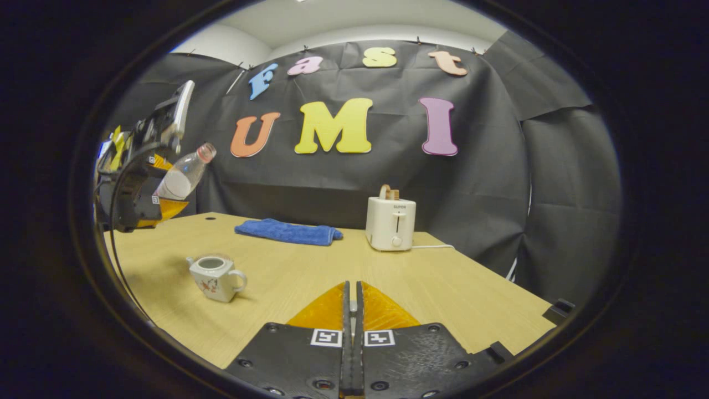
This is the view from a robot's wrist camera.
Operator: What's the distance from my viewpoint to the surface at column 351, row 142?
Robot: Around 720 millimeters.
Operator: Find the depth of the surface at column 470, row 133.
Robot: Around 609 millimeters.
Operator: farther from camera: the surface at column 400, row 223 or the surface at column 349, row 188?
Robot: The surface at column 349, row 188.
